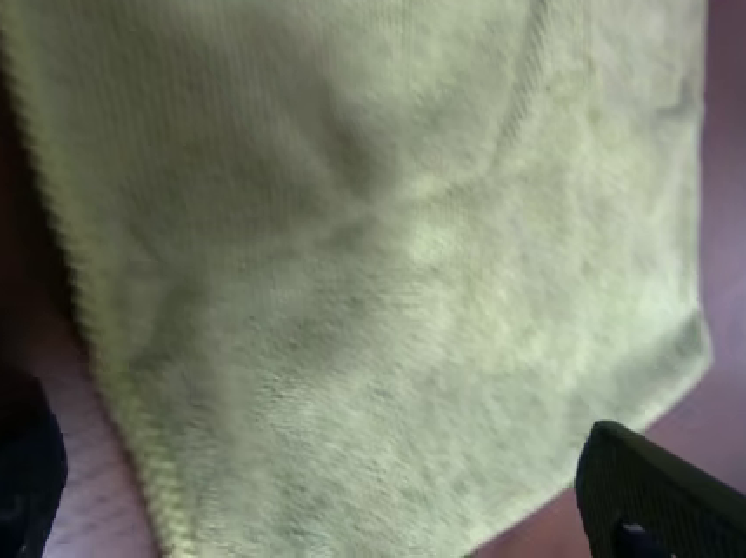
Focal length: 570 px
the depth at the lime yellow-green terry cloth @ (364, 122)?
A. 13.4 cm B. 2.4 cm C. 4.3 cm D. 7.6 cm
A
left/right distance from the fingertips to the lime yellow-green terry cloth @ (364, 122)
(Unit: centimeters)
right: 1.2 cm
What vertical correction in the tool frame aligns the tool tip with the lime yellow-green terry cloth @ (364, 122)?
A. up: 3.9 cm B. down: 3.9 cm
A
